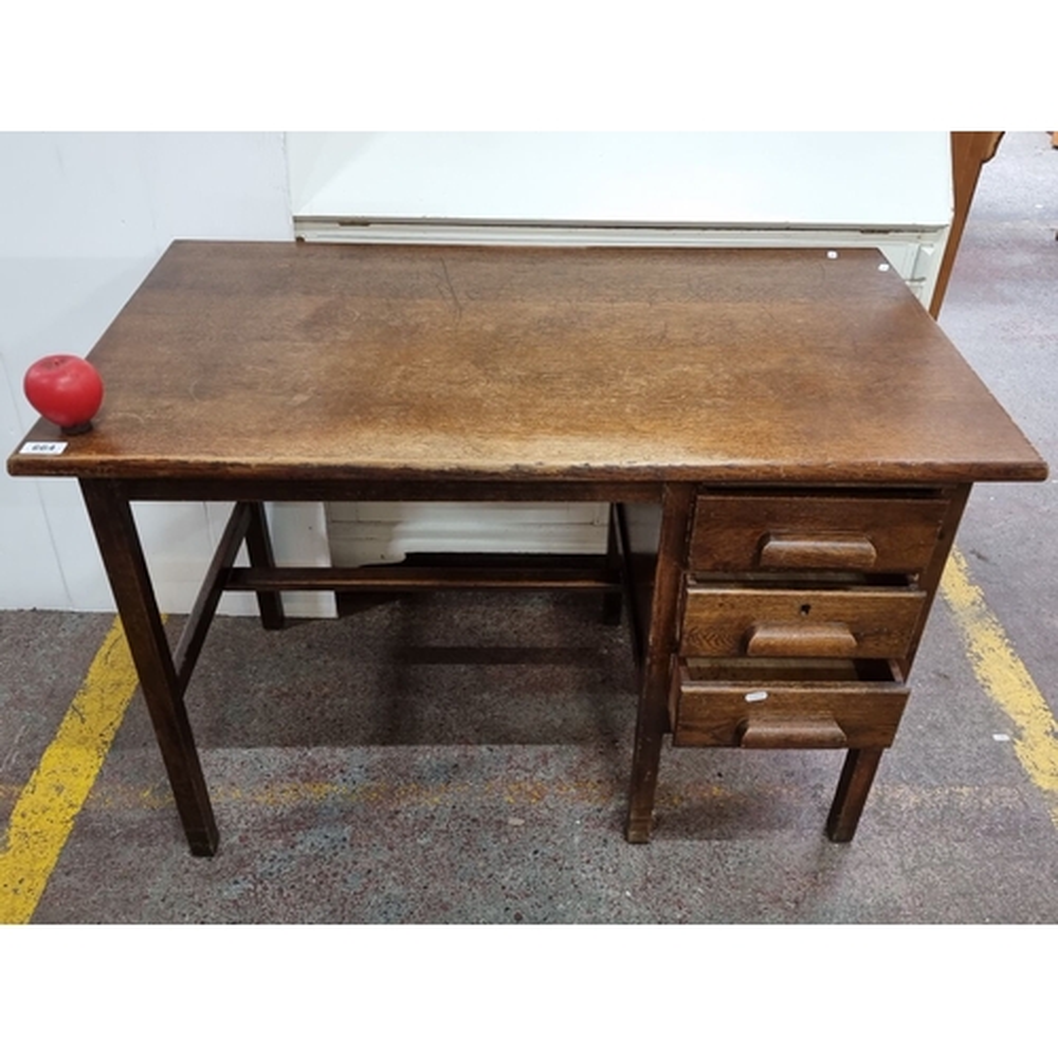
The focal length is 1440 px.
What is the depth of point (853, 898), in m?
2.047
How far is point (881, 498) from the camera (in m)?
1.734
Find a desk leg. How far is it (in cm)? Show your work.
Pixel: (153, 659)
Endpoints: (98, 481), (208, 853)
Span in the image = √((208 - 98)² + (853 - 481)²) = 388 px
Actual span ≈ 50.6 cm
Depth = focal length × actual span / span in the image = 1440 × 50.6 / 388 = 187.8 cm
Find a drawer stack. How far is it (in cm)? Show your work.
Pixel: (803, 616)
Endpoints: (699, 745), (900, 494)
Span in the image = √((900 - 699)² + (745 - 494)²) = 322 px
Actual span ≈ 40.6 cm
Depth = focal length × actual span / span in the image = 1440 × 40.6 / 322 = 181.6 cm
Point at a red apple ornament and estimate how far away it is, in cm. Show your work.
Pixel: (64, 390)
Endpoints: (37, 362), (89, 417)
Span in the image = √((89 - 37)² + (417 - 362)²) = 76 px
Actual span ≈ 8.8 cm
Depth = focal length × actual span / span in the image = 1440 × 8.8 / 76 = 166.7 cm
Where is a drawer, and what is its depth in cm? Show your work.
Pixel: (813, 532)
Endpoints: (690, 536), (940, 530)
Span in the image = √((940 - 690)² + (536 - 530)²) = 250 px
Actual span ≈ 30.3 cm
Depth = focal length × actual span / span in the image = 1440 × 30.3 / 250 = 174.5 cm
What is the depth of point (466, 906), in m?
2.022
